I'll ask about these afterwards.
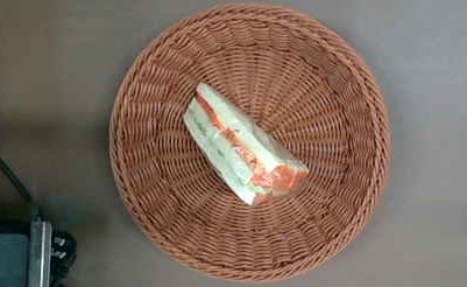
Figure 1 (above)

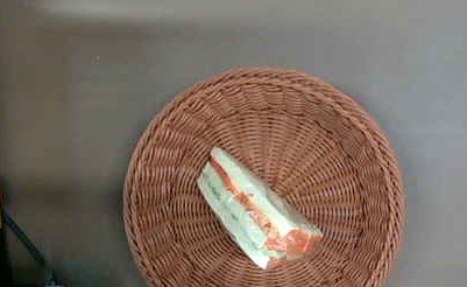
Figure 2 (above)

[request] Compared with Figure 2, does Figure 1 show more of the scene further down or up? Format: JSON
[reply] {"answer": "down"}
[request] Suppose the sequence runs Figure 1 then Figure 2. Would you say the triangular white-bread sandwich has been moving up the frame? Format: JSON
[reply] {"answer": "no"}
